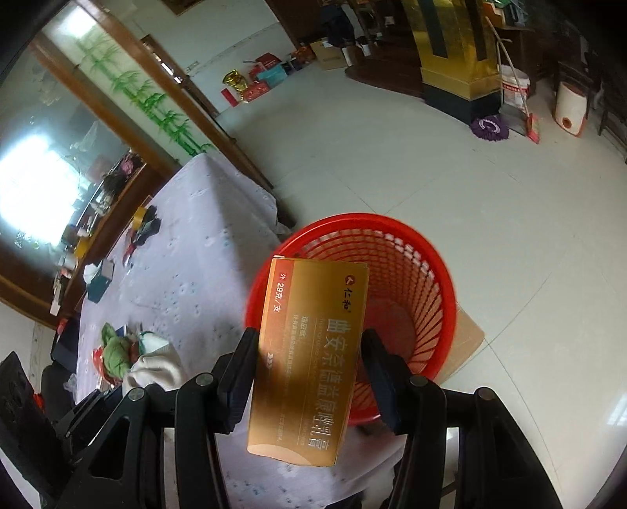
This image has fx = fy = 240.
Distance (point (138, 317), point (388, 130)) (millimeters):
1755
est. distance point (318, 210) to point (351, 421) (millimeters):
1293
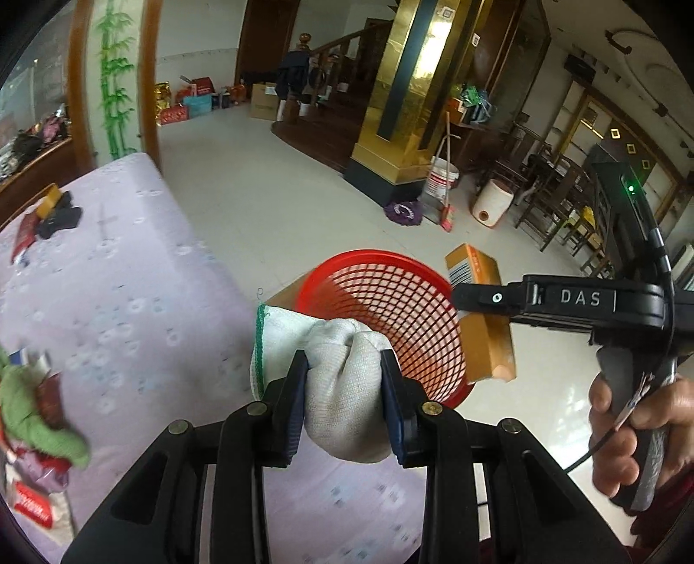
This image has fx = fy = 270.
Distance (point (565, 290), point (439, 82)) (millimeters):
1801
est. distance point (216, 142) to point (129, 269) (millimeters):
2638
